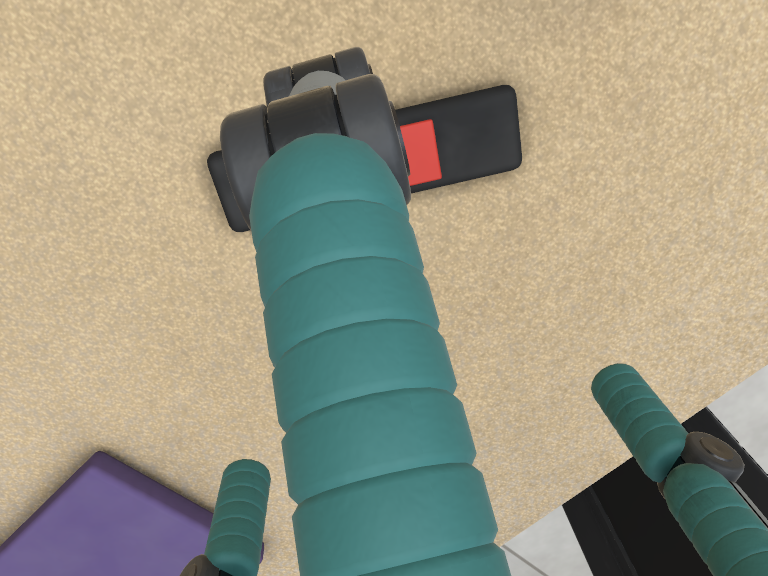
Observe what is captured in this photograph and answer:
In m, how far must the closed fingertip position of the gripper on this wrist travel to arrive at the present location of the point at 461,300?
0.226

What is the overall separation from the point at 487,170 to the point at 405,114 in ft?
0.193

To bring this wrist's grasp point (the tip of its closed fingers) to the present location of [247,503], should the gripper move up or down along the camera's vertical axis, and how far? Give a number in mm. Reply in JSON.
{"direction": "down", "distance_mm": 49}

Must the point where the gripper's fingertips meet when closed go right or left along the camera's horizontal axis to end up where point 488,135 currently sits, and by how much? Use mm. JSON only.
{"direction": "right", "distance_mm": 54}

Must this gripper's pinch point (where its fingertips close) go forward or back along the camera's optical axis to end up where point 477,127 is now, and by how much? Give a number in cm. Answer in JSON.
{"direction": "forward", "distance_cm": 15.2}

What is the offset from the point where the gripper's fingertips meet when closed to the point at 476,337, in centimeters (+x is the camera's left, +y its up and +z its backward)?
(-6.0, -2.0, -23.6)

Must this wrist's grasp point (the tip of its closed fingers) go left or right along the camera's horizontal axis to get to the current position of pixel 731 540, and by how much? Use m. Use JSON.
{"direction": "right", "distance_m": 0.071}

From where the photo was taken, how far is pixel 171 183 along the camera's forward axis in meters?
0.341

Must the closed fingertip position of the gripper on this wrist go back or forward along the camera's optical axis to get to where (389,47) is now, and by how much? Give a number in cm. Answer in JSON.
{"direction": "forward", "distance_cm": 14.1}

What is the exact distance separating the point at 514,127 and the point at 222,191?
171mm

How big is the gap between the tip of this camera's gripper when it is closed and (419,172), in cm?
17.9

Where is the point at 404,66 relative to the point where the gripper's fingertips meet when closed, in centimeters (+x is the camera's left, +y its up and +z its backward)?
(-0.6, 13.9, -14.7)

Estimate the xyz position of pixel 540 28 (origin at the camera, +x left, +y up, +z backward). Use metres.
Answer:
(-0.086, 0.143, -0.319)

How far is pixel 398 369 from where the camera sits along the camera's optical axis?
0.147 ft

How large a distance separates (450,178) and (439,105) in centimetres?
4.2

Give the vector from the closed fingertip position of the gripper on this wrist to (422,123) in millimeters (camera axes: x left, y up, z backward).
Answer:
(-16, 107, -145)

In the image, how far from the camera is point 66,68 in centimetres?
30.8

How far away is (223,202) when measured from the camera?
33.6 cm

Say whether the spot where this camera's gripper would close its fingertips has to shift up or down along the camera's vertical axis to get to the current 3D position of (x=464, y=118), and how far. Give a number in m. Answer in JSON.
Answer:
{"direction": "up", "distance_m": 0.110}

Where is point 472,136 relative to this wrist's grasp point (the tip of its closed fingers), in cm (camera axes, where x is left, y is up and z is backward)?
(-4.5, 10.2, -15.4)
